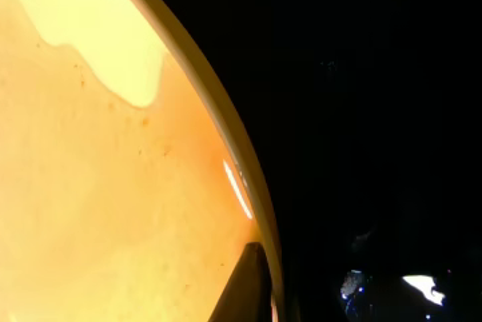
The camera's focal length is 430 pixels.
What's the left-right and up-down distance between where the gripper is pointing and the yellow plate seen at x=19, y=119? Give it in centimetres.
left by 6.3 cm, up by 2.5 cm
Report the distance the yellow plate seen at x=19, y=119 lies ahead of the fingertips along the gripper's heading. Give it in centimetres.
2.6 cm
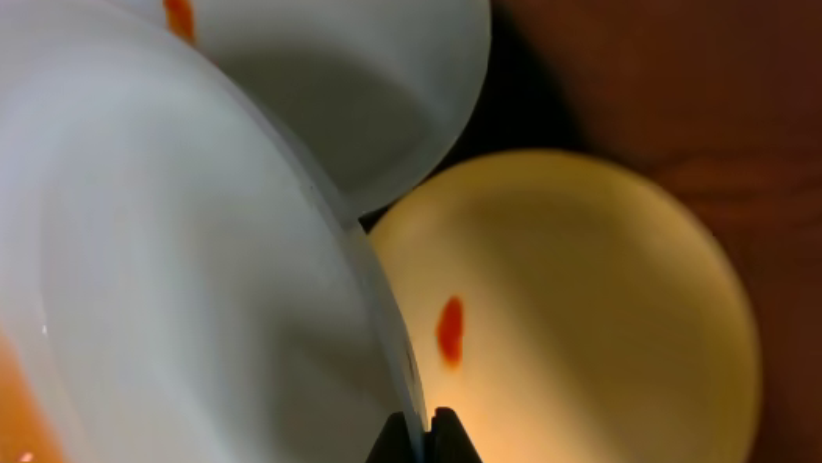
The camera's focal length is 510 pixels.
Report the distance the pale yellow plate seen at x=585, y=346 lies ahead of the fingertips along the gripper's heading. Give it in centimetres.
13.8 cm
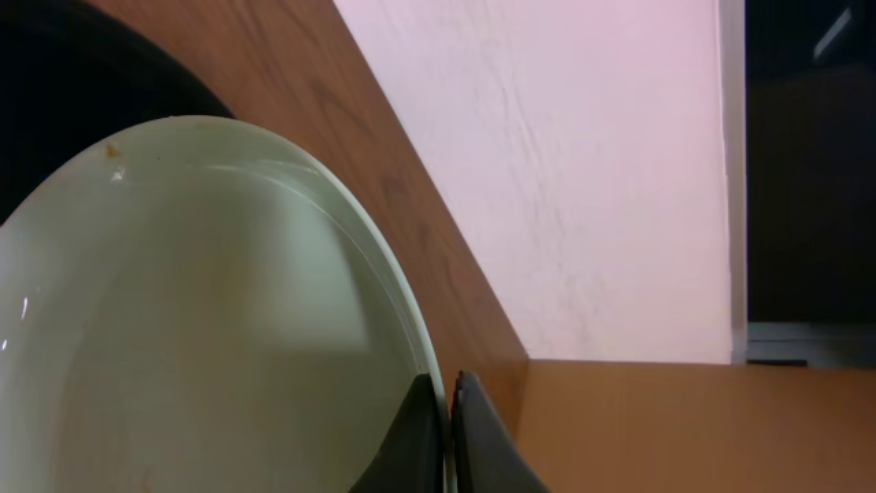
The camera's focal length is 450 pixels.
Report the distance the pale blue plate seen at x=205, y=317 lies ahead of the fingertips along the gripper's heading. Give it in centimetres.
4.7 cm
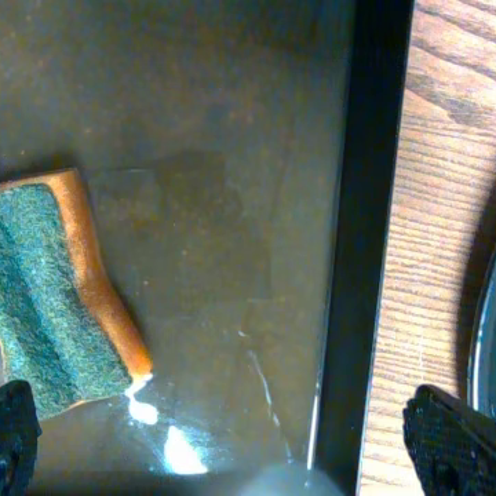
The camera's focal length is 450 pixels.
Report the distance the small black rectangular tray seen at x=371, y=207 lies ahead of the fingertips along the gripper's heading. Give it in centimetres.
9.1 cm
